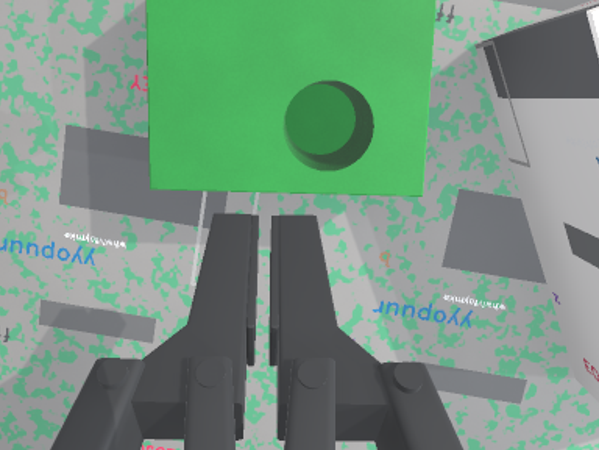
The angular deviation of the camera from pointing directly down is 15°.
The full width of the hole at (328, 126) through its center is 2.9cm.
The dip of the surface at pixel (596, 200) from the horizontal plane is 90°.
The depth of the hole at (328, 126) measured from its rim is 4.8cm.
